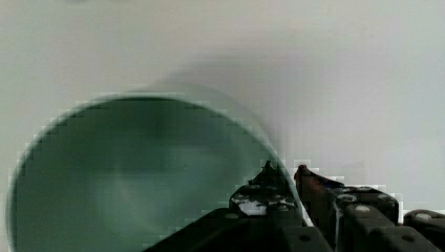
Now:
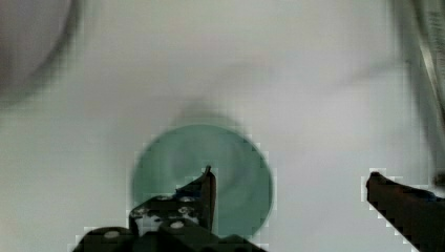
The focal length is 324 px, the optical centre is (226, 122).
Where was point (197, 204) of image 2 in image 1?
on the gripper
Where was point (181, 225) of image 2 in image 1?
on the gripper
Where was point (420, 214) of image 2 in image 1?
on the gripper
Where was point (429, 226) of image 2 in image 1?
on the gripper
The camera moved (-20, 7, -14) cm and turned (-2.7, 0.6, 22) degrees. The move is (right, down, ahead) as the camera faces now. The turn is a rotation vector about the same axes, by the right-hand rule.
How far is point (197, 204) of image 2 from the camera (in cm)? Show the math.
Match in image 1: it moves with the camera, so can't triangulate
Depth ≈ 12.1 cm
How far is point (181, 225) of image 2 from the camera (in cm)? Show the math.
Match in image 1: it moves with the camera, so can't triangulate
Depth ≈ 10.2 cm
